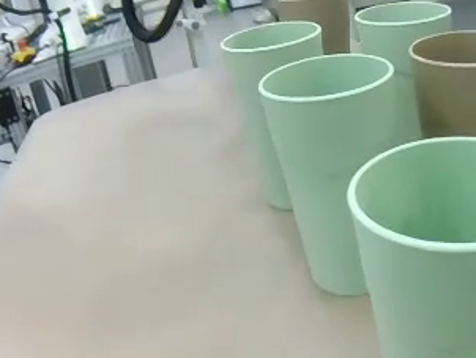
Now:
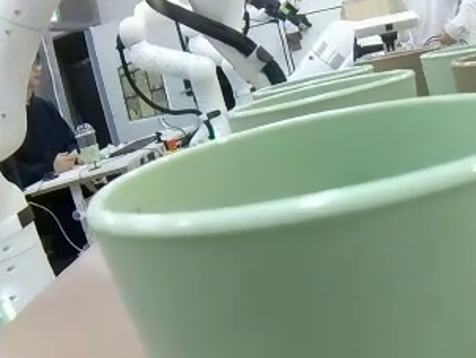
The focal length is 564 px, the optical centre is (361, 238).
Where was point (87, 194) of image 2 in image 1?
out of view
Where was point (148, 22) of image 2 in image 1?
out of view
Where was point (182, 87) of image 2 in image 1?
out of view
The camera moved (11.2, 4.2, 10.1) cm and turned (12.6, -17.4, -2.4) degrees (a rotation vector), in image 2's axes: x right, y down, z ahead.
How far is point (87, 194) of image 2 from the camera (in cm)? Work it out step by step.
Match in image 1: out of view, so can't triangulate
Depth by eye ≈ 252.1 cm
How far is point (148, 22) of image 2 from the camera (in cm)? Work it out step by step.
Match in image 1: out of view, so can't triangulate
Depth by eye ≈ 220.5 cm
